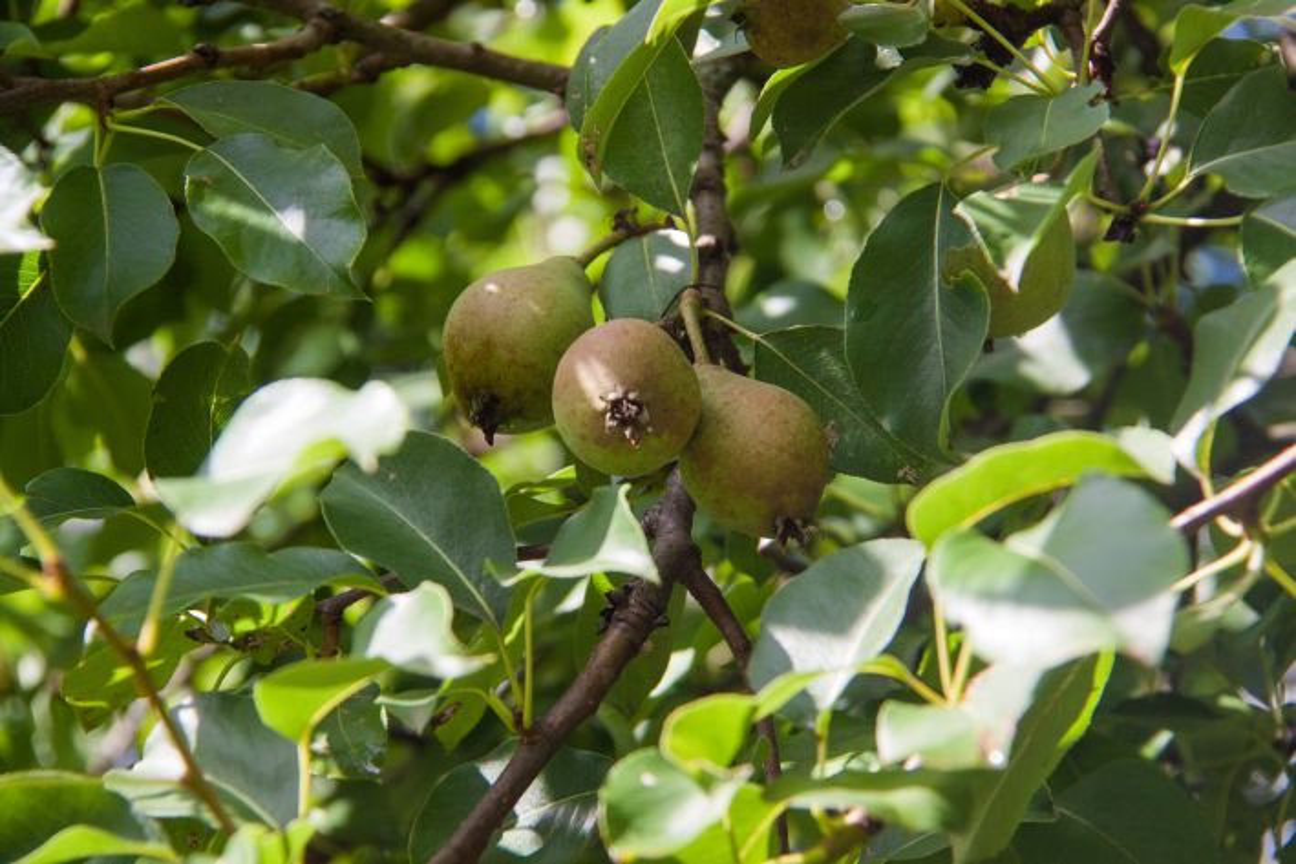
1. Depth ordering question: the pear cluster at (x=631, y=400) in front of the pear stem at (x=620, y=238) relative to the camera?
Yep
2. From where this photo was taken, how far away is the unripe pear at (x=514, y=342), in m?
0.536
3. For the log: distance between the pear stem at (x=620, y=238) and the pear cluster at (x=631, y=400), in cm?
12.5
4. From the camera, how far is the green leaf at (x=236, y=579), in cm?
47.7
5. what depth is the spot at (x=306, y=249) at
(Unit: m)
0.553
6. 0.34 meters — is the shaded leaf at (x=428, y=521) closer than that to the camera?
Nope
